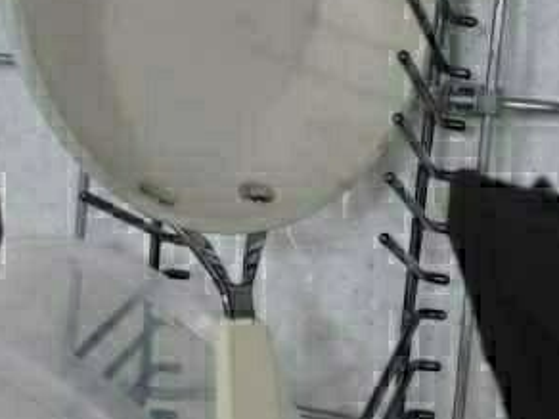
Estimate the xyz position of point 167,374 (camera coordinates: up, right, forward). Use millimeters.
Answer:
(-54, -37, 419)

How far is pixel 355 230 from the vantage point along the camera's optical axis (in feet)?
1.537

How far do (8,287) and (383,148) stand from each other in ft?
0.444

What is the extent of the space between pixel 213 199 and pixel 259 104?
0.042 metres

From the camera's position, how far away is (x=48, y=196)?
50.5 centimetres

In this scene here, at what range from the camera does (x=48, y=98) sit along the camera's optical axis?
35.1 cm

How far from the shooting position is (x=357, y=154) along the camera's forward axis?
429 millimetres

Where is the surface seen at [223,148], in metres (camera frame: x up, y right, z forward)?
(0.020, -0.018, 0.415)

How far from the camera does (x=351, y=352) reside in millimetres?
473

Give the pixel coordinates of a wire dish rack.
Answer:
[466,10]

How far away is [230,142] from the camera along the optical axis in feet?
1.368

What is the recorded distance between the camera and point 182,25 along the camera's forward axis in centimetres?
41.0

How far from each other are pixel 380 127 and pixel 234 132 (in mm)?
50

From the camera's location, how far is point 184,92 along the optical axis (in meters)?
0.410
